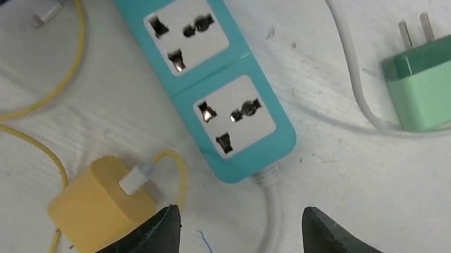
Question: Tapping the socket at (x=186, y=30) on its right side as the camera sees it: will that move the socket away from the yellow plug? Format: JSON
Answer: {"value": "no"}

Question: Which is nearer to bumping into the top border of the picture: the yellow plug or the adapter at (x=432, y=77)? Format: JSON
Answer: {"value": "the adapter"}

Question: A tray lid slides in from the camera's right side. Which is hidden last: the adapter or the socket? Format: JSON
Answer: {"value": "the socket"}

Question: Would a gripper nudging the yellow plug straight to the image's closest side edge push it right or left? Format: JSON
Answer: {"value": "left"}

